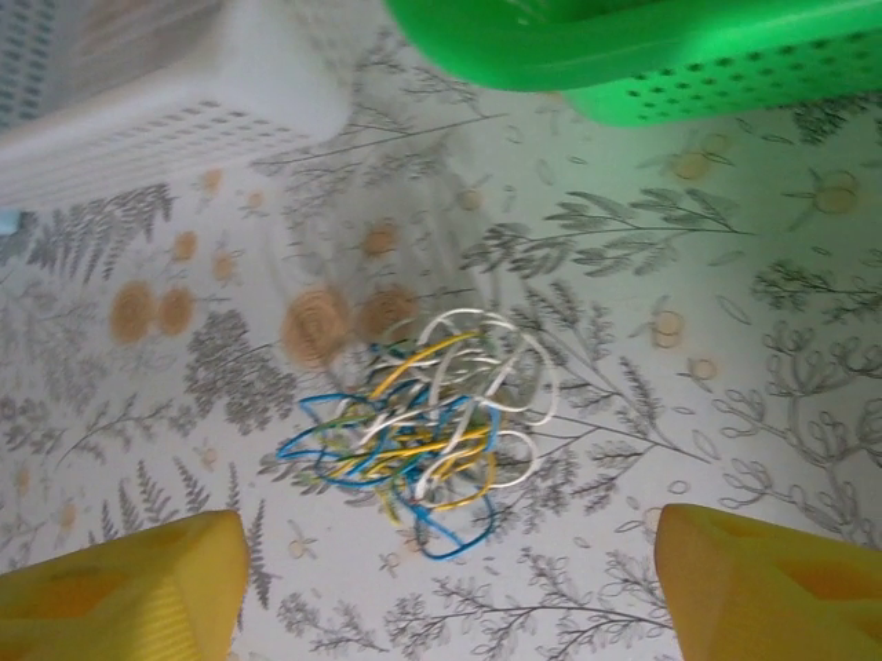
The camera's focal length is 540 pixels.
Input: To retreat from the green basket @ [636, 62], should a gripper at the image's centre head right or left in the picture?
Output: left
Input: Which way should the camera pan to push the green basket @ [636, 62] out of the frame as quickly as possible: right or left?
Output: left
